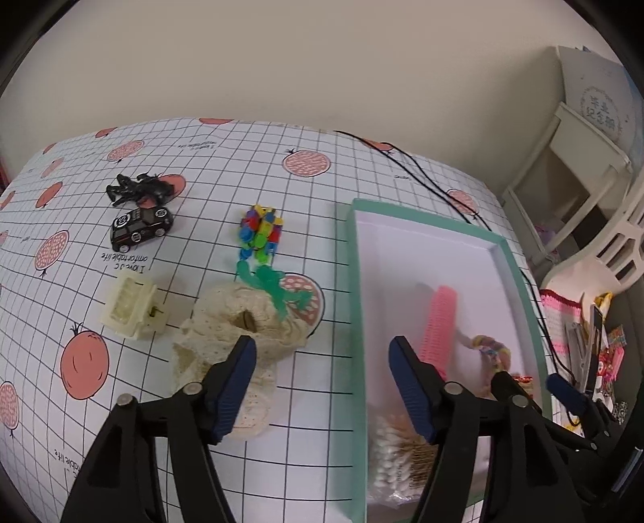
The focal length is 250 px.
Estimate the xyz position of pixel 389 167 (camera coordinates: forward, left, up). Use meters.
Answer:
(0.354, -0.108, 0.172)

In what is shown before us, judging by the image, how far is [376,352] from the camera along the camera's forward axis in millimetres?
192

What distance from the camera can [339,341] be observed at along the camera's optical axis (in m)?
0.195

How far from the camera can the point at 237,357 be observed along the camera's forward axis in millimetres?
91

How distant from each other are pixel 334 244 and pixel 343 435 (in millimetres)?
176

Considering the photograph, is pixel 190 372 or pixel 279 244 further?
pixel 279 244

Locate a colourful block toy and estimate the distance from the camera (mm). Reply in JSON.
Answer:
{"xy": [259, 235], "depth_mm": 199}

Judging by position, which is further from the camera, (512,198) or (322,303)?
(512,198)

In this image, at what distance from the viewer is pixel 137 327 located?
0.480 ft

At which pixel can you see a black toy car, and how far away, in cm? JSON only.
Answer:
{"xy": [141, 227], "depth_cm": 19.2}

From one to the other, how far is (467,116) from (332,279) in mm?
446

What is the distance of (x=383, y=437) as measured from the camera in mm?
132

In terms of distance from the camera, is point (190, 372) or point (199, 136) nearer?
point (190, 372)

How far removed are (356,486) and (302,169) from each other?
345mm

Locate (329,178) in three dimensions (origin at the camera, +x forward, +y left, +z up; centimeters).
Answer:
(30.7, -1.2, 12.9)

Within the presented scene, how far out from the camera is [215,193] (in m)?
0.258

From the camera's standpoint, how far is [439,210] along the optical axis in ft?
1.050

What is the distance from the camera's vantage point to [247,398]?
0.134 m

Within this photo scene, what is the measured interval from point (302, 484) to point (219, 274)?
18.6cm
